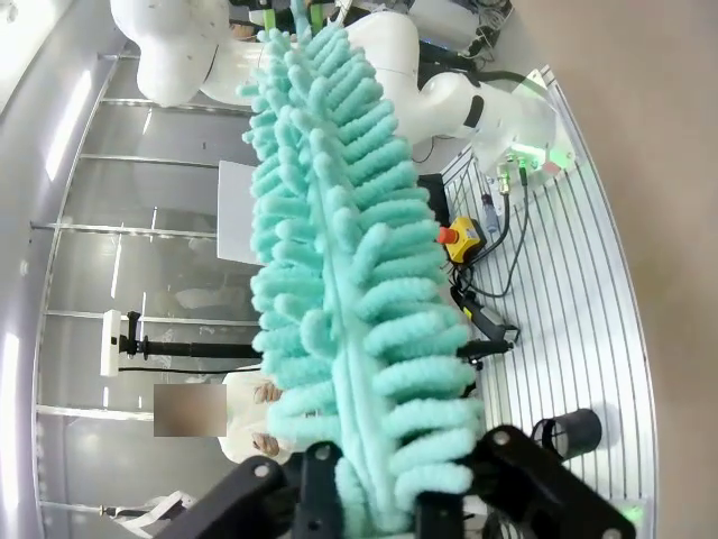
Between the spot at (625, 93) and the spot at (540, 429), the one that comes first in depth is the spot at (625, 93).
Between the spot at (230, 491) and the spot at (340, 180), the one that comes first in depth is the spot at (230, 491).
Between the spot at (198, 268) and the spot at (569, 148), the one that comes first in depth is the spot at (569, 148).
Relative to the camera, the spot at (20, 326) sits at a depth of 1.90 meters.
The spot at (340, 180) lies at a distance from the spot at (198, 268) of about 2.67 meters.
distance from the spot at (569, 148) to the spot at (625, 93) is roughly 0.25 meters
